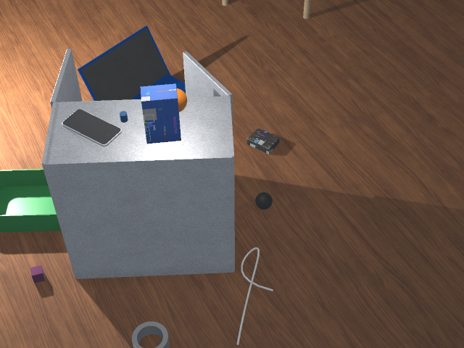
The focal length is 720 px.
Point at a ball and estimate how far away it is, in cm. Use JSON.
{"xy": [263, 201], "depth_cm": 242.8}
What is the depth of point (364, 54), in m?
3.051
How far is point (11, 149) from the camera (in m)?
2.676
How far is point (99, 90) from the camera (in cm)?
273.9
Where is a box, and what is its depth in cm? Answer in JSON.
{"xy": [263, 141], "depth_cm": 265.8}
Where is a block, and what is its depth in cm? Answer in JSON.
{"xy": [37, 274], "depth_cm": 224.4}
